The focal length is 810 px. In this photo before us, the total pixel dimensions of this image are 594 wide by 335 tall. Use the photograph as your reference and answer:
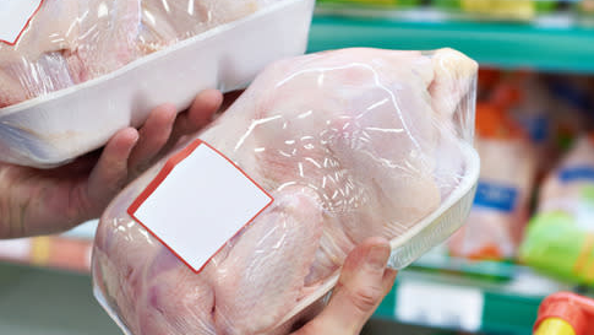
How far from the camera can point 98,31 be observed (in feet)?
2.09

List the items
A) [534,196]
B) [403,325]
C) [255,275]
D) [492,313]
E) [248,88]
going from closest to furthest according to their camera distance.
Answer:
1. [255,275]
2. [248,88]
3. [492,313]
4. [534,196]
5. [403,325]

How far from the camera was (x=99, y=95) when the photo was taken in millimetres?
647

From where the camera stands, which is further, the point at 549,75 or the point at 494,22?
the point at 549,75

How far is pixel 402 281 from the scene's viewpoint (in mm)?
1269

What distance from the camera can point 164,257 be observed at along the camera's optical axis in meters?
0.58

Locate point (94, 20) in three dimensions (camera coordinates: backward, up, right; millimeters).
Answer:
(-635, 115, -157)

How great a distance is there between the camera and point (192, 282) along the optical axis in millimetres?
568

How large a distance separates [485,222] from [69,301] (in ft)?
3.69

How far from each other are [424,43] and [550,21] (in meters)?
0.21

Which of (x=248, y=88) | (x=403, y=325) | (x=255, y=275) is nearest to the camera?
(x=255, y=275)

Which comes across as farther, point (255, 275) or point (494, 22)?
point (494, 22)

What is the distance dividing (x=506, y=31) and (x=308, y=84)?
0.65m

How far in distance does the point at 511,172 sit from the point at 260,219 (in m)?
0.87

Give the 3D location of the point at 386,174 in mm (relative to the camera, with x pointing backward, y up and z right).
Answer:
(-605, -5, 67)

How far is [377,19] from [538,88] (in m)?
0.38

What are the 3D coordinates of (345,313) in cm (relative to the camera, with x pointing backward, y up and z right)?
(-59, -11, 4)

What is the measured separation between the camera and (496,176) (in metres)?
1.35

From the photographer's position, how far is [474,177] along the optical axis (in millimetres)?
631

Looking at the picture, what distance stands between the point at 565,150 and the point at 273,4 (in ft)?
3.06

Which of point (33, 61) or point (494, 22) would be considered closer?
point (33, 61)

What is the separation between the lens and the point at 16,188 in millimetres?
845

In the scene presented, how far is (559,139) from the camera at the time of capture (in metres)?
1.48
